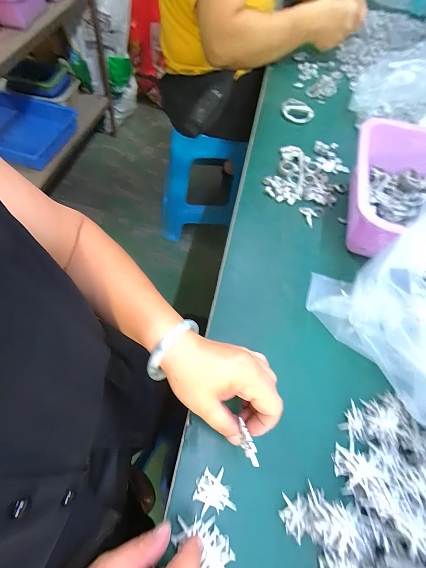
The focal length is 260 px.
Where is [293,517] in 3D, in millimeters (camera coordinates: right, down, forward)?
(71, 216, 220)

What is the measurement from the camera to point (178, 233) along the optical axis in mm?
1238

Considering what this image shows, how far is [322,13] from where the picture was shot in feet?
2.015

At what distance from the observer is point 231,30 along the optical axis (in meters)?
0.606

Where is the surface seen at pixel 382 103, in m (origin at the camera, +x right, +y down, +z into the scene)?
(0.298, -0.319, 0.560)

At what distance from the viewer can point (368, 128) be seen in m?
0.431

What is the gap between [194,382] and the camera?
0.205 meters

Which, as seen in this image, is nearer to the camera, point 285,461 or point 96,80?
point 285,461

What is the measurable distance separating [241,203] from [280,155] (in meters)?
0.134

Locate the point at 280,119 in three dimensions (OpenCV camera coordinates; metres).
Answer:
(0.117, -0.303, 0.554)

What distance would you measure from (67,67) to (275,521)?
1891 millimetres

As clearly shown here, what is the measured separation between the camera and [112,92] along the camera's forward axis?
1.445m

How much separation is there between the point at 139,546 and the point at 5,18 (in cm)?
143.3

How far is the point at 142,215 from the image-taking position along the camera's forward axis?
130.4 cm

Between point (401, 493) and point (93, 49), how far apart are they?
181.6 cm

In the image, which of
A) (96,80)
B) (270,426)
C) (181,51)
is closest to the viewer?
(270,426)

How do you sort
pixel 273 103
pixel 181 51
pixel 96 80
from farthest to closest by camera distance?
pixel 96 80, pixel 181 51, pixel 273 103

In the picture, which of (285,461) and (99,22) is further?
(99,22)

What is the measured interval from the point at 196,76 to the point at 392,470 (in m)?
0.926

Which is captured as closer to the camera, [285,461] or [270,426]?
[270,426]

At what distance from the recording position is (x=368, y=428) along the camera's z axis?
0.274 metres

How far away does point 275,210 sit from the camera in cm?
43.3

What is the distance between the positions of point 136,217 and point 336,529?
1.330m
